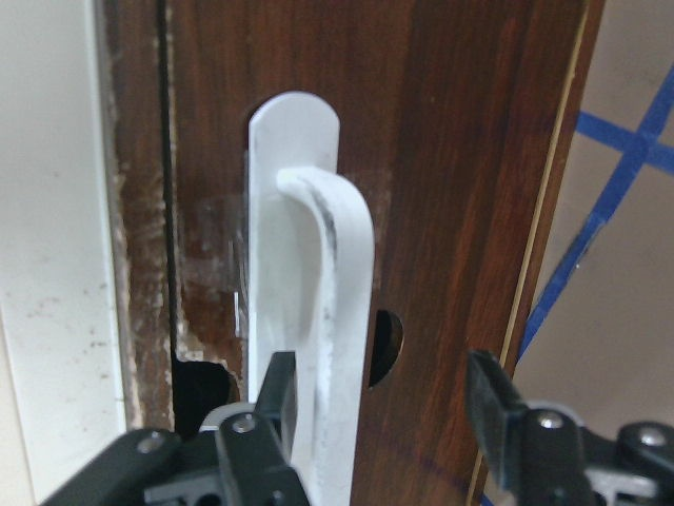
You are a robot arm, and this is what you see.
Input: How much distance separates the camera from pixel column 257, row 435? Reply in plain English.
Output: Its depth is about 0.10 meters.
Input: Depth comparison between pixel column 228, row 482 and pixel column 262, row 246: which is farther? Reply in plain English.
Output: Pixel column 262, row 246, it's more distant.
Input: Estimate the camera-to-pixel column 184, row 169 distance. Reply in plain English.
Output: Around 0.13 meters.
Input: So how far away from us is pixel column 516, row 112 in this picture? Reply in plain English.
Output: Close to 0.21 meters.
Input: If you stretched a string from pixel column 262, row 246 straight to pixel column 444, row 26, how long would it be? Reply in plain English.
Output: Roughly 0.10 meters.
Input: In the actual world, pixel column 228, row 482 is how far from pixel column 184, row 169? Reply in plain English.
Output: Best guess: 0.08 meters.
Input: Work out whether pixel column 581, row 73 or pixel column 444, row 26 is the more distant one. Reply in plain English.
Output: Pixel column 581, row 73, it's more distant.
